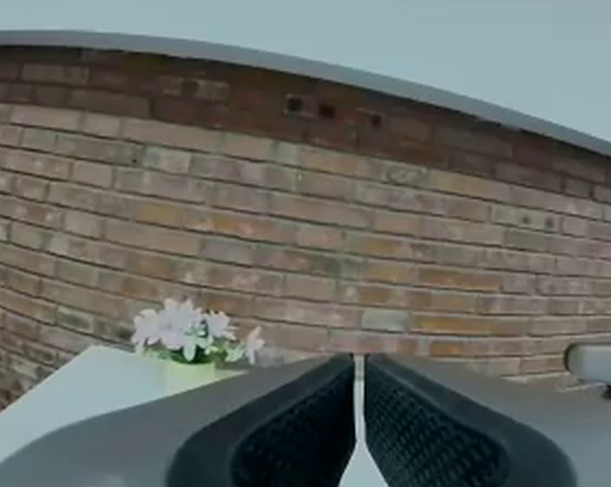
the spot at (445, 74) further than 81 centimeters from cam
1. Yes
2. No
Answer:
2
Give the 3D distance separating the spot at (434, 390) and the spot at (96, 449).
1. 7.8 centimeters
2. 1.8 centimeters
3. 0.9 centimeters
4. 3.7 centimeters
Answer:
1
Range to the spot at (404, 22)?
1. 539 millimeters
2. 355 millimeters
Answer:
1
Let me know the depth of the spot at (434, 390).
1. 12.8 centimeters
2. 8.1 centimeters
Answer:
2
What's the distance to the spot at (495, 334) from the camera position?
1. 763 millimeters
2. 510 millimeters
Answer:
1
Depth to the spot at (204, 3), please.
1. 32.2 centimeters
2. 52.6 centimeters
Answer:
2
